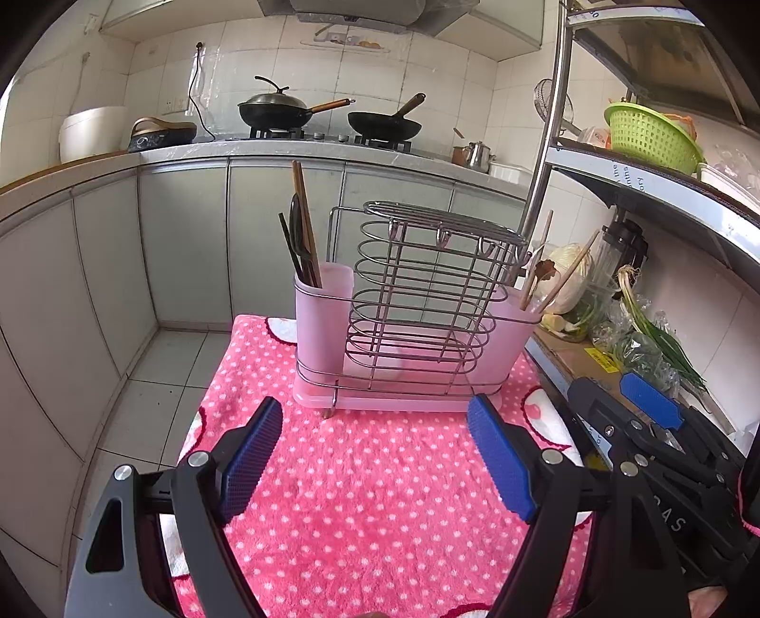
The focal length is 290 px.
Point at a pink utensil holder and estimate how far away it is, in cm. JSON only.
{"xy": [323, 310], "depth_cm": 26.7}
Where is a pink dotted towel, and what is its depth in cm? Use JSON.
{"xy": [370, 511], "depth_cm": 24.5}
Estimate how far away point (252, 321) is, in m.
0.442
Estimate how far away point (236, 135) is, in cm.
112.0
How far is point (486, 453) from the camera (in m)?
0.096
